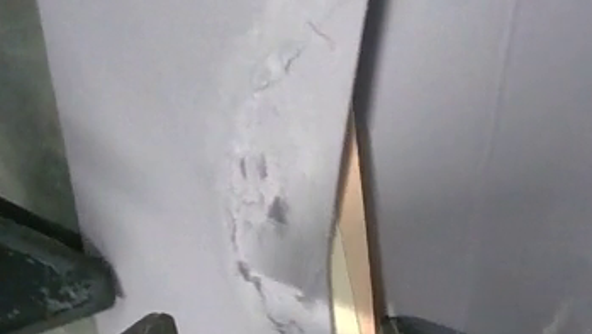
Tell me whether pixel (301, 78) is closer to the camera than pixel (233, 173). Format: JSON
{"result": true}
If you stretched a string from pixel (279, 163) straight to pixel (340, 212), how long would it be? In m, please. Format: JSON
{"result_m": 0.016}
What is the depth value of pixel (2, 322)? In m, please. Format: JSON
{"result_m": 0.189}
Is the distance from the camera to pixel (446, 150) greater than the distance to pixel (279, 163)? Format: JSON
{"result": false}
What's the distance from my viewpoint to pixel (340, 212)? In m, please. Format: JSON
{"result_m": 0.143}
